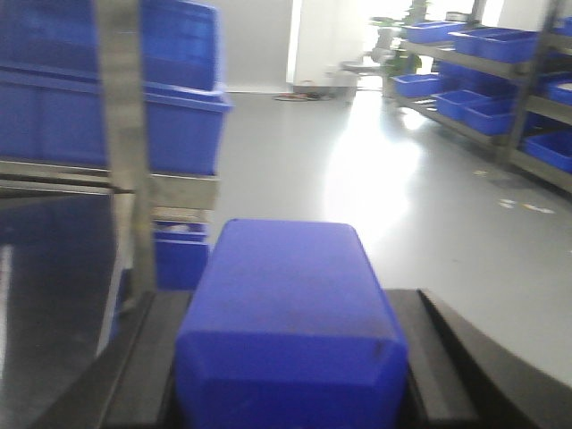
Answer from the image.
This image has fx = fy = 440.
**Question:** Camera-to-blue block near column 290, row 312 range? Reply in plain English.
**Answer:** Roughly 8.0 cm.

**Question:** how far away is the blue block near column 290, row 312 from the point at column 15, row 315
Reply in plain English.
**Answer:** 49.7 cm or so.

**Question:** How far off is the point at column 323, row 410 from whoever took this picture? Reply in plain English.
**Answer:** About 7.1 cm.

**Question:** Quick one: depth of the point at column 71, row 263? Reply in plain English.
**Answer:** It's about 58.6 cm away.

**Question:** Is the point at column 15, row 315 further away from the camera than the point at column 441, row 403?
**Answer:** yes

